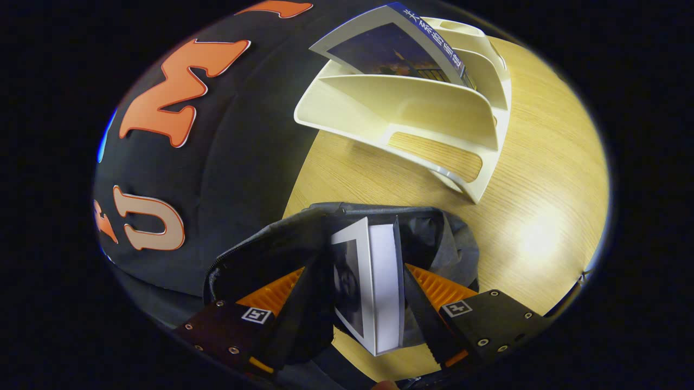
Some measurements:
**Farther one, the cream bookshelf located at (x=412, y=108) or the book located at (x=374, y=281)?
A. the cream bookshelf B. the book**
A

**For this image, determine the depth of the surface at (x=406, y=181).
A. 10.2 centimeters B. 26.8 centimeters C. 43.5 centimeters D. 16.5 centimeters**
B

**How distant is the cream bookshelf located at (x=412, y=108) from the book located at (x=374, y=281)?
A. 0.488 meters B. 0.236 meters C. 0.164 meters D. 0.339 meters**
B

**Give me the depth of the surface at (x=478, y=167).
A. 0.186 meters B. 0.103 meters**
A

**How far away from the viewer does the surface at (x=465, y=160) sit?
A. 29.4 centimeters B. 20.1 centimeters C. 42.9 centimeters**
B

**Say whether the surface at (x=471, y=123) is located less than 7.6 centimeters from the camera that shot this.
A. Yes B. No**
B

